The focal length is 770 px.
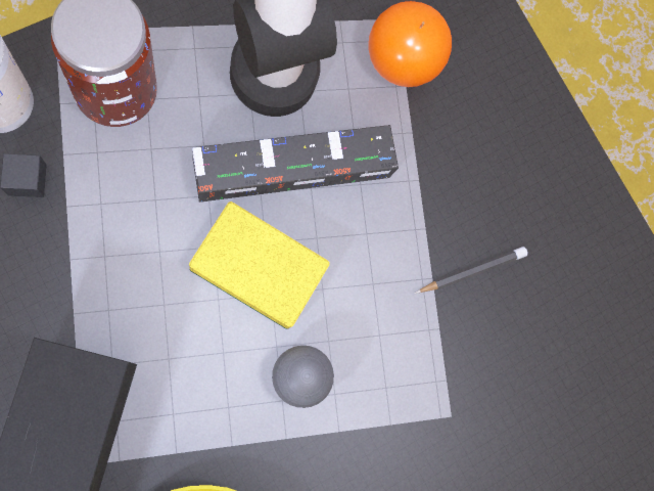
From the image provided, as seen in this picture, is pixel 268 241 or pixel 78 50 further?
pixel 268 241

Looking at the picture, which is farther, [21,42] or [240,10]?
[21,42]

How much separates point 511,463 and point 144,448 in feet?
1.156

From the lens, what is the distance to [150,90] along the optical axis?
2.346 feet

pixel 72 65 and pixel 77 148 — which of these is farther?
pixel 77 148

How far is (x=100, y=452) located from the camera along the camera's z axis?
610mm

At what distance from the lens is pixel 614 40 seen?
76.27 inches

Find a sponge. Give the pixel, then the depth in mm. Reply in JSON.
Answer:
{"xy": [259, 265], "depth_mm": 716}

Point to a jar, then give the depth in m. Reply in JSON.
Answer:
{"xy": [105, 58], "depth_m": 0.619}

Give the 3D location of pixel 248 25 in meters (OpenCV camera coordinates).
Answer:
(-0.065, -0.182, 0.639)

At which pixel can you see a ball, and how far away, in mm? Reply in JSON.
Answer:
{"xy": [302, 376], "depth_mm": 680}

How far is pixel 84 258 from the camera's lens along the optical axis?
28.43 inches

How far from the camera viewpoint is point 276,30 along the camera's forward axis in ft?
2.111

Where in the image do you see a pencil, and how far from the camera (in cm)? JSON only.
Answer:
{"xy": [475, 270], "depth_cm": 77.3}

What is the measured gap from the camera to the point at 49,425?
23.88 inches

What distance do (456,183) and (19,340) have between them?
0.450m

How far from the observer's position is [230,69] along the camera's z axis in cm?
75.7

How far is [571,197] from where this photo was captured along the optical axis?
32.15 inches

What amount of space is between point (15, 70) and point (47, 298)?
20.6 centimetres

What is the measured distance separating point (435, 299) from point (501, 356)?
0.286ft

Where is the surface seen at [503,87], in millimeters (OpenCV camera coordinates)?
(189, -169, 826)
